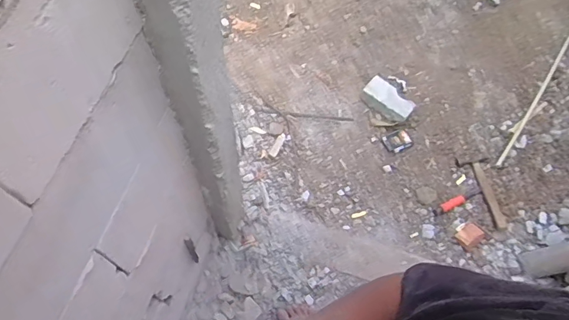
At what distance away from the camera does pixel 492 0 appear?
2.00 meters

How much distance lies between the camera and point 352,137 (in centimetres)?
169.4

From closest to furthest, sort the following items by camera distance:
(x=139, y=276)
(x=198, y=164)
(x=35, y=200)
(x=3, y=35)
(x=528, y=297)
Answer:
(x=528, y=297)
(x=3, y=35)
(x=35, y=200)
(x=139, y=276)
(x=198, y=164)

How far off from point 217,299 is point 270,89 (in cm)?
79.9

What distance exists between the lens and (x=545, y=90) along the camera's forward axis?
1727 millimetres

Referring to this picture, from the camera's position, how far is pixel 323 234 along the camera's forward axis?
1.49m

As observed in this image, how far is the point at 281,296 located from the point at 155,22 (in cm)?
99.4

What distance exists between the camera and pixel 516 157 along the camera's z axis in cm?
161.5

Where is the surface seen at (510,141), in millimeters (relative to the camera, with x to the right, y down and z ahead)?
(797, -66, 1652)

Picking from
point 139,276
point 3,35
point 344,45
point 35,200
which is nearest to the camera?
point 3,35

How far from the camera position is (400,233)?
151.6cm

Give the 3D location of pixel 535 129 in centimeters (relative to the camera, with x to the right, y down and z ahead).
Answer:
(89.4, -10.6, 167.7)

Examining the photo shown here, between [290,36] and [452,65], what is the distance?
2.077 feet

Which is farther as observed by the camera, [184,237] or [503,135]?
[503,135]

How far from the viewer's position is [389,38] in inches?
73.02

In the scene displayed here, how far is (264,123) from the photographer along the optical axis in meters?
1.68

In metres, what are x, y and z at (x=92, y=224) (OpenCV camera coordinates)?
(-0.286, 0.096, 0.675)

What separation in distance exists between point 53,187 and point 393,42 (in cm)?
155.4

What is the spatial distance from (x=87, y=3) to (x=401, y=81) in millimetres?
1389

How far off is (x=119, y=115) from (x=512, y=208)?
135.0 centimetres

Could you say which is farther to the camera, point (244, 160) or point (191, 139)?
point (244, 160)

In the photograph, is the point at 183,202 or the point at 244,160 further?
the point at 244,160

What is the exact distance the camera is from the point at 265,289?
1428 millimetres
